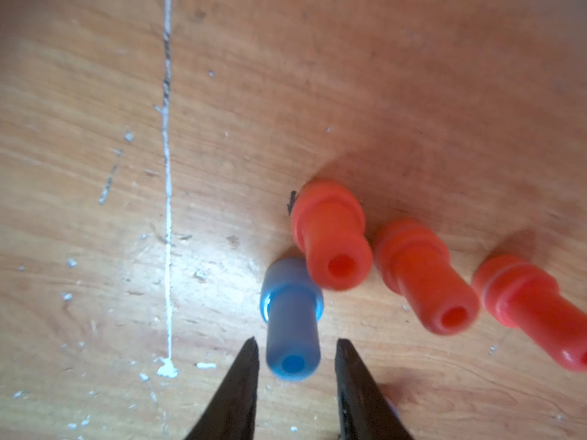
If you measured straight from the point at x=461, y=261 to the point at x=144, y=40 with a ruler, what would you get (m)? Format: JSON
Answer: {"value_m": 0.145}
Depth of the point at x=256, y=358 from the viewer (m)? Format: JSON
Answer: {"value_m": 0.090}
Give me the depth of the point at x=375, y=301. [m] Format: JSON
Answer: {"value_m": 0.117}
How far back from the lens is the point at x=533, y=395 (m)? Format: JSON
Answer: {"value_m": 0.143}
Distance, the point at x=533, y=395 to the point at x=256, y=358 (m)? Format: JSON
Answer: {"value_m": 0.170}
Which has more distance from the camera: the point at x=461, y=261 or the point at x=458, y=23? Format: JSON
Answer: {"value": "point at x=461, y=261"}
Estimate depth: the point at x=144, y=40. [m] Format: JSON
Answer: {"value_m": 0.079}
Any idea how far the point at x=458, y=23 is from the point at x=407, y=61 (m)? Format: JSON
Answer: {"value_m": 0.018}
